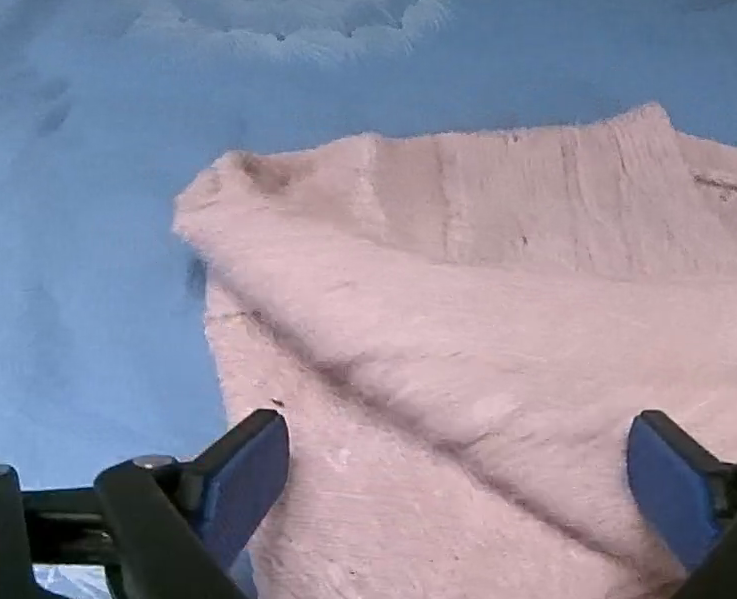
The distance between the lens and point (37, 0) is 13.7 inches.
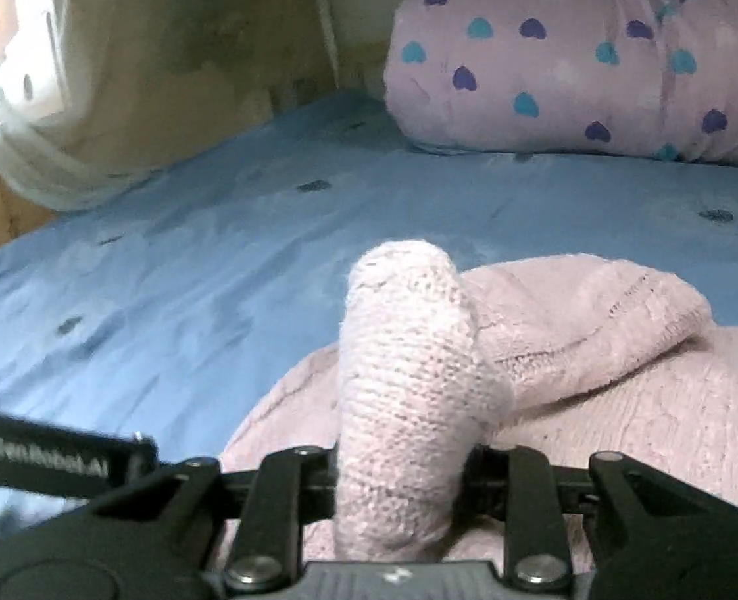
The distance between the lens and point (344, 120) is 53.3 inches.
